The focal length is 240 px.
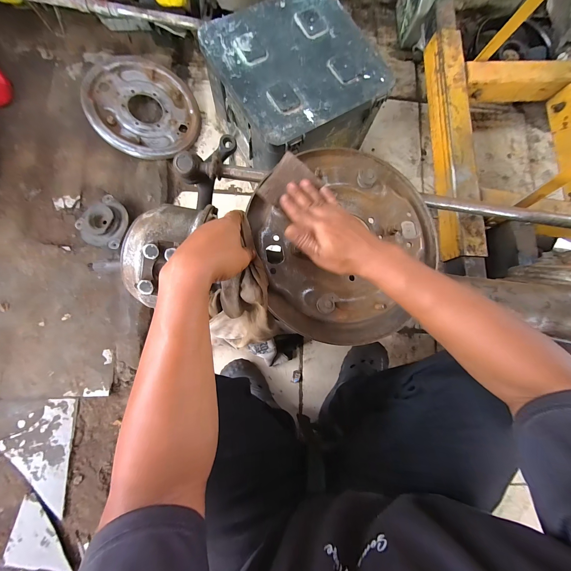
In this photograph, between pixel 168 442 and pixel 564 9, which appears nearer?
pixel 168 442

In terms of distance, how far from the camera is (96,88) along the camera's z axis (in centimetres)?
65.4

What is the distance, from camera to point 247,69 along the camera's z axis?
57.1 centimetres

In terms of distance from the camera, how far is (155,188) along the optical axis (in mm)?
713

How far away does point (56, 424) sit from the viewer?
23.15 inches

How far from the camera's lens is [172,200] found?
2.404 ft

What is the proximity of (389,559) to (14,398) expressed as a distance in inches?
33.39

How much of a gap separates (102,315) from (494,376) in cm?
81.2

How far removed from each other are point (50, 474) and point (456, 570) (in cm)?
81.6

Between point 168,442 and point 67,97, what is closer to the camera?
point 168,442

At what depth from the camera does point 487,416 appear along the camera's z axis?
290 millimetres

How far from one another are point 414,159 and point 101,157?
975mm

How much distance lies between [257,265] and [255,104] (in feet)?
1.448

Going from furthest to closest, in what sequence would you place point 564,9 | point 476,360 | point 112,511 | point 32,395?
1. point 564,9
2. point 32,395
3. point 476,360
4. point 112,511

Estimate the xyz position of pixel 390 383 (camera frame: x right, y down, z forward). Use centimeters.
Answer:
(18.1, 16.8, 42.0)

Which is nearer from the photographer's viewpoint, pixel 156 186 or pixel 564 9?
pixel 156 186

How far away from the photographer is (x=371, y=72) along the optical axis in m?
0.595

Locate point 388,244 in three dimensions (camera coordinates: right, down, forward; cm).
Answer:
(12.7, -5.0, 30.2)

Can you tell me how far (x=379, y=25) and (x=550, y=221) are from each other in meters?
0.942

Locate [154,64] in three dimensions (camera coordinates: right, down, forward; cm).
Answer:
(-38.5, -64.9, 72.0)

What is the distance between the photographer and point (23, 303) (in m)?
0.633

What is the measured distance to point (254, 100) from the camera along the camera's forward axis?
0.563 meters

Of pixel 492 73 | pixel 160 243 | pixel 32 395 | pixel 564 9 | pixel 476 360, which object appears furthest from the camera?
pixel 564 9
